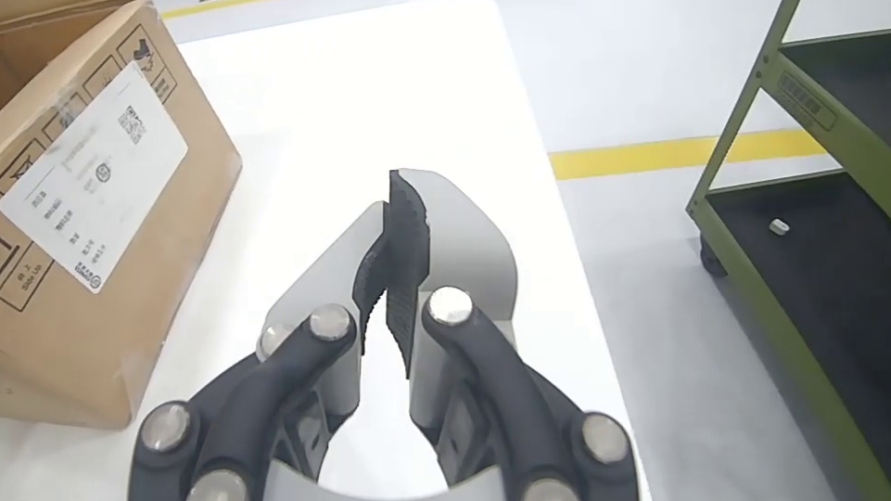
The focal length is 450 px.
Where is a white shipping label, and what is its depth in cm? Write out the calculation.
Pixel: (92, 147)
Endpoints: (63, 132), (150, 210)
Apparent size = √((150 - 63)² + (210 - 132)²) = 117 px
Physical size ≈ 7.0 cm
Distance from the camera = focal length × physical size / apparent size = 450 × 7.0 / 117 = 26.9 cm
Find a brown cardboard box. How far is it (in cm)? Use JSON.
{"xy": [49, 214], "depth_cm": 22.0}
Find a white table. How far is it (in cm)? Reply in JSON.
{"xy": [392, 102], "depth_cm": 43.8}
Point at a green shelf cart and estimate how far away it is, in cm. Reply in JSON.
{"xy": [837, 102], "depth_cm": 51.1}
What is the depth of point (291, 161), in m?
0.405
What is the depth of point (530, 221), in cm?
31.3
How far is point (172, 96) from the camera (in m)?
0.317
